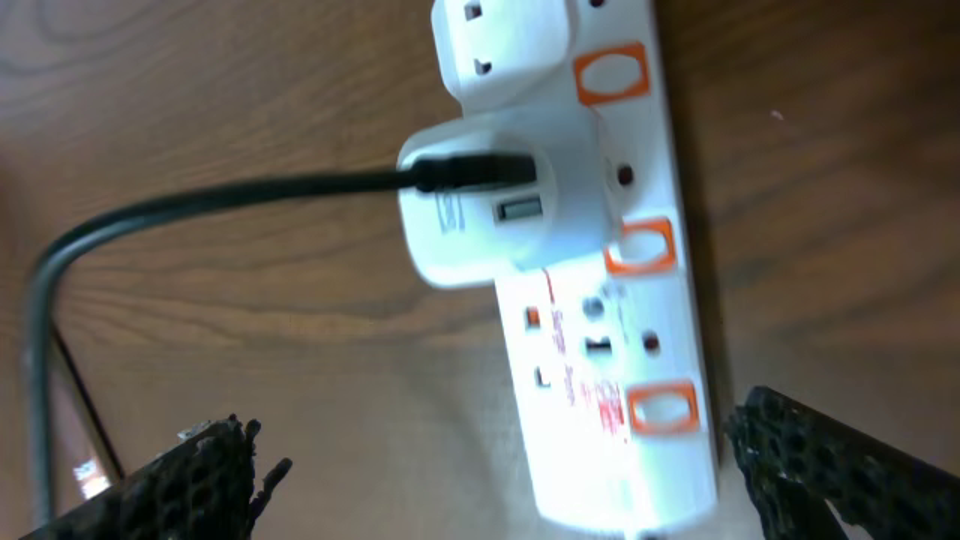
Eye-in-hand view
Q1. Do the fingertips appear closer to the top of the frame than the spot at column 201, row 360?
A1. Nope.

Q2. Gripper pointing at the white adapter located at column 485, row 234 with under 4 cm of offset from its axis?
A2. yep

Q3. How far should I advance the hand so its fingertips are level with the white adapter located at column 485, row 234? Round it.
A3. Looks like 0.07 m.

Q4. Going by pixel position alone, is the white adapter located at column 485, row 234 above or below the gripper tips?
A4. In the photo, the white adapter located at column 485, row 234 is above the gripper tips.

